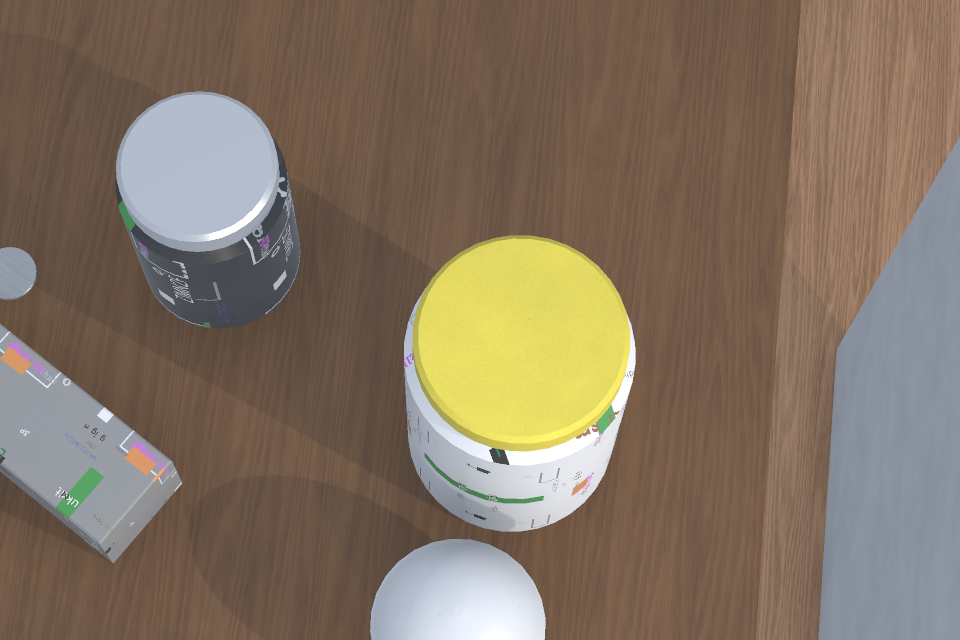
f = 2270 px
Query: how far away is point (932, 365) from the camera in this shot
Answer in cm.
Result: around 147.5cm
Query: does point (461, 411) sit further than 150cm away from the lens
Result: no
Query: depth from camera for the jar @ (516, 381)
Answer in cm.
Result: around 78.7cm
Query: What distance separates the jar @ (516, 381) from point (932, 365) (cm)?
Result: around 74.4cm
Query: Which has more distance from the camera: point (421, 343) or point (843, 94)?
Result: point (843, 94)
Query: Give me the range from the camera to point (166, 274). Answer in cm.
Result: around 87.2cm
